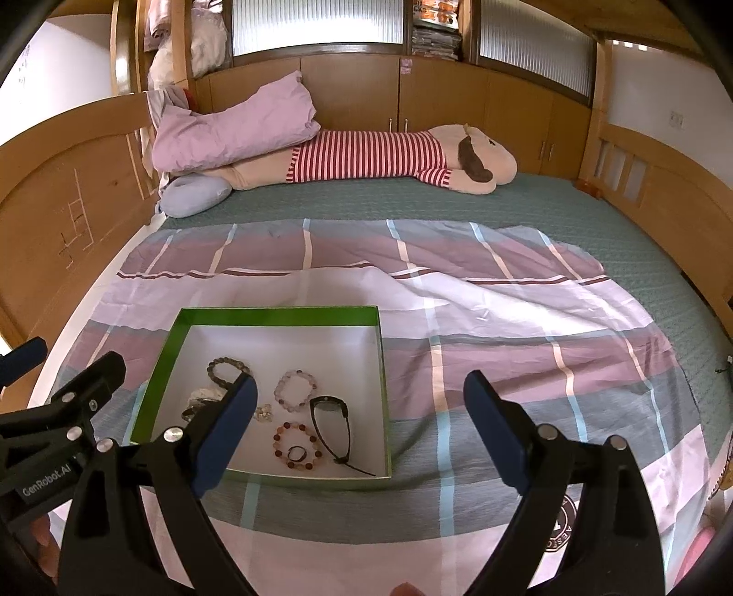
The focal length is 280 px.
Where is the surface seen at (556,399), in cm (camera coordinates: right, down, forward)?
(27.2, 14.0, 30.8)

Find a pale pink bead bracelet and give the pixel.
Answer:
(296, 390)

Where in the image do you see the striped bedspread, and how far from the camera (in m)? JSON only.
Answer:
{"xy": [504, 330], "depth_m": 0.403}

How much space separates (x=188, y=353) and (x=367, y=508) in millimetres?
308

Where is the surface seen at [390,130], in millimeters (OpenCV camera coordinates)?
(118, -689, 1006)

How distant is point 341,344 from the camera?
15.06 inches

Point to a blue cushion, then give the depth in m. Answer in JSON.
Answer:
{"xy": [195, 197], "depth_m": 0.709}

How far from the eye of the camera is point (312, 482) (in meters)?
0.211

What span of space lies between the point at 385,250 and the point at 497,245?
26.5 centimetres

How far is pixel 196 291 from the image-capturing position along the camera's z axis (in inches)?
18.71

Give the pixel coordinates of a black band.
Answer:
(332, 424)

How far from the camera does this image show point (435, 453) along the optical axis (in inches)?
10.83

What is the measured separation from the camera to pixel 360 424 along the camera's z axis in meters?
0.305

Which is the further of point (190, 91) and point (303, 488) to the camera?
point (190, 91)

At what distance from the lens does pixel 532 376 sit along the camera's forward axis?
33.8 cm

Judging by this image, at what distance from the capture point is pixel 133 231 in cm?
61.9

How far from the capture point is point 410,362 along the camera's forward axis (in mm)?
369

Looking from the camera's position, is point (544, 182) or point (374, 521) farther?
point (544, 182)

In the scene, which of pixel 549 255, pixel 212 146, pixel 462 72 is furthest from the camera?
pixel 462 72

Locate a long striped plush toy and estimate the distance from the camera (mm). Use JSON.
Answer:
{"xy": [394, 161], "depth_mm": 865}

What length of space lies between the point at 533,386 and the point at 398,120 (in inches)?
42.19

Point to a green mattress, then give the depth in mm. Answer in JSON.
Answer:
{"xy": [596, 220], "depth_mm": 775}

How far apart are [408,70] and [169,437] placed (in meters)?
1.240
